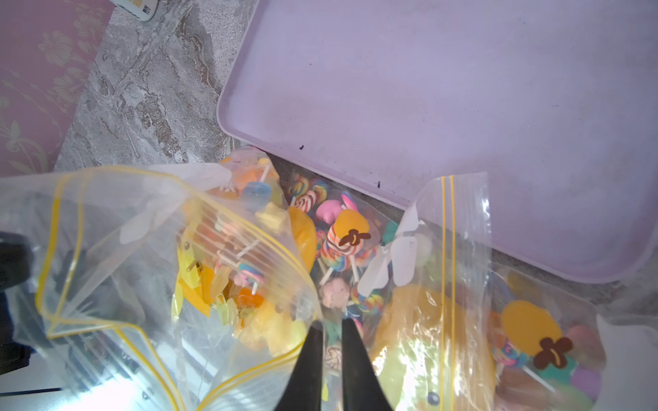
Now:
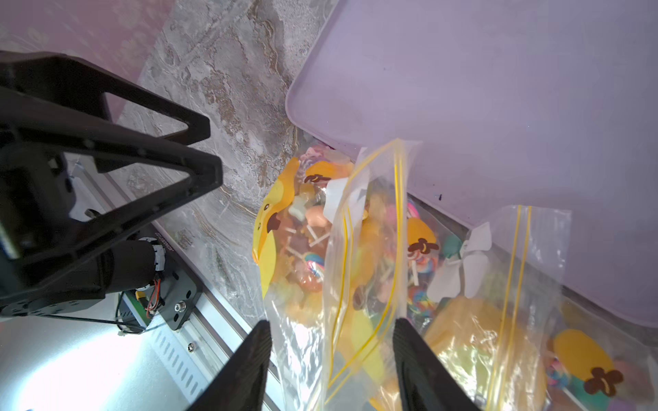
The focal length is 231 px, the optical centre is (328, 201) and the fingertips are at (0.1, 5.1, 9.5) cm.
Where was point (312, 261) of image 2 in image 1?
[245, 271]
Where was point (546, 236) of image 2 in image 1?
[469, 201]
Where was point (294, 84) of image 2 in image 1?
[224, 93]
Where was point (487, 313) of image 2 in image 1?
[426, 299]
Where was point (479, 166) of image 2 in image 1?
[411, 145]
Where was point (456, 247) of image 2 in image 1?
[393, 233]
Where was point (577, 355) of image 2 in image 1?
[524, 328]
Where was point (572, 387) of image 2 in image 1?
[530, 365]
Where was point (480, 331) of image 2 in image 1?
[422, 320]
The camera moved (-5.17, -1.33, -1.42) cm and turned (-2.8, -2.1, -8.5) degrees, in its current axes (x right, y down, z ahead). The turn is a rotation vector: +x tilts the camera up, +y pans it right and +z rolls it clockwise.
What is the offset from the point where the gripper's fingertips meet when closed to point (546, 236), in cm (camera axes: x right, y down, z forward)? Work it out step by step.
Match in image 1: (469, 201)
Lens distortion: small
Corrected for the turn = (469, 201) rotated by (2.8, 2.1, 8.5) degrees = (480, 212)
Shift in x = 480 - 546 = -66 px
Pixels from centre = 480 - 328 = 152 px
Depth = (focal length * move right - pixels from centre * move ahead) / shift = (231 * (-5.17) - 152 * (-1.42)) / (-66) = (-1194.27 - (-215.84)) / (-66) = -978.43 / (-66) = 14.8 cm
Right of the camera ~ 13.9 cm
Down from the camera ~ 2.1 cm
From the fingertips = (right, down, depth) - fingertips = (13.9, 2.1, 14.8) - (0.1, 5.1, 9.5) = (13.8, -3.0, 5.3) cm
If I closed now, would that point be between the fingertips? no
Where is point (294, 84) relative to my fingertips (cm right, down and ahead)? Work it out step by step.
Match in image 1: (224, 93)
Lens distortion: small
Corrected for the turn = (224, 93) rotated by (2.8, 2.1, 8.5) degrees = (249, 67)
Shift in x = 249 - 294 = -45 px
Pixels from centre = 249 - 328 = -79 px
Depth = (focal length * move right - pixels from centre * move ahead) / shift = (231 * (-5.17) - (-79) * (-1.42)) / (-45) = (-1194.27 - 112.18) / (-45) = -1306.45 / (-45) = 29.0 cm
Right of the camera ~ -4.3 cm
Down from the camera ~ -13.7 cm
From the fingertips = (right, down, depth) - fingertips = (-4.3, -13.7, 29.0) - (0.1, 5.1, 9.5) = (-4.4, -18.8, 19.5) cm
If I closed now, would that point be between the fingertips? no
